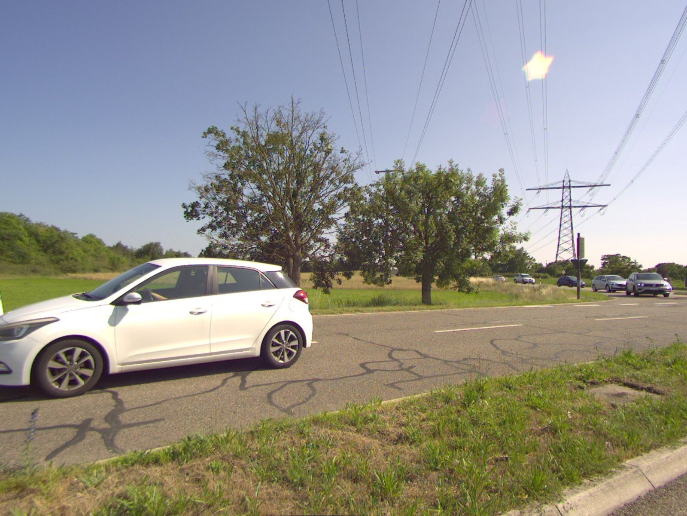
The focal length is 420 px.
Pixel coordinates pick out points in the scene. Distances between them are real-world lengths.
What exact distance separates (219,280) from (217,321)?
1.63 metres

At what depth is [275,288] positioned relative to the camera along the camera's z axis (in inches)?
281

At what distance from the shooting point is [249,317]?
5.52 meters

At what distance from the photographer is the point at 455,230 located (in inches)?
662

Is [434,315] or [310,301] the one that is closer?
[310,301]

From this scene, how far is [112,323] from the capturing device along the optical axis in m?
4.61

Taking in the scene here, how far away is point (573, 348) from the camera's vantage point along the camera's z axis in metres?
7.64

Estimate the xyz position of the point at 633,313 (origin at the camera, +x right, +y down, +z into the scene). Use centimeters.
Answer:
(903, 166, 1363)

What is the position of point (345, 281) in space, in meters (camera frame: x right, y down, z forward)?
(0.17, 2.87, 53.48)

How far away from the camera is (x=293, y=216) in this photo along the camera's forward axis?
1430cm

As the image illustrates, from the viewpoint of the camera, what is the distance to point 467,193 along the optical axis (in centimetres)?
1685

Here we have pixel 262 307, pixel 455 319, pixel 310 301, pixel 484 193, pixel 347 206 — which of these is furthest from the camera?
pixel 484 193

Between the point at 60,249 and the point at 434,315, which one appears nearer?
the point at 434,315

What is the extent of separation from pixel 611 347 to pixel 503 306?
23.5 ft

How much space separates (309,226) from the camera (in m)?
15.9

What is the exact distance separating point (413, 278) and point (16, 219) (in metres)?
76.2

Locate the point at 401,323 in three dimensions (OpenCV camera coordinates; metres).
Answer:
(1.36, 1.48, 10.06)

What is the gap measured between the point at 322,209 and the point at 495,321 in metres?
6.74

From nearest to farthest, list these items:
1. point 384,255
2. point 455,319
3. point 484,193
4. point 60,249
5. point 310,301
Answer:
point 310,301
point 455,319
point 484,193
point 384,255
point 60,249

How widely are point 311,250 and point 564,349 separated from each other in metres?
9.99

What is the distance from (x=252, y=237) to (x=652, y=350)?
11205 mm

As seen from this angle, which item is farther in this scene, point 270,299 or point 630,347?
point 630,347

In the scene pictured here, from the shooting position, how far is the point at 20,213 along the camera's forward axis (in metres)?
69.3
